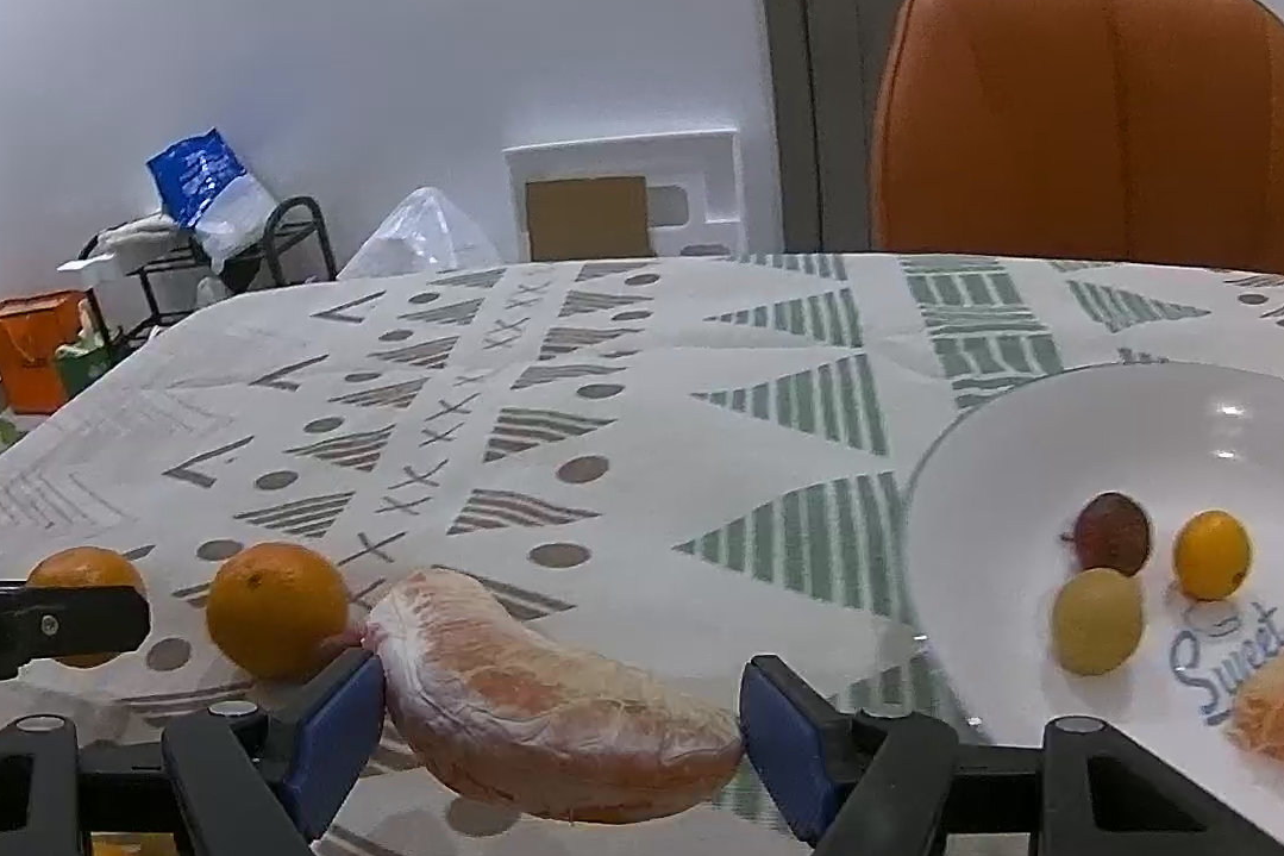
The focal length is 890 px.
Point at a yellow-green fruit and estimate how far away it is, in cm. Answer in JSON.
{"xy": [1097, 623], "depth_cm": 18.4}
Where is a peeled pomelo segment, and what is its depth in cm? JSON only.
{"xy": [553, 718], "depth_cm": 11.8}
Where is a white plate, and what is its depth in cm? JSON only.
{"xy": [1279, 432], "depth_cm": 21.8}
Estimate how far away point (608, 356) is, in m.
0.39
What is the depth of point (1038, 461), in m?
0.24
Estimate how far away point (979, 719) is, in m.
0.15
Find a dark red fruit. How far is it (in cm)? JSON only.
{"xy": [1113, 533], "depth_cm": 20.9}
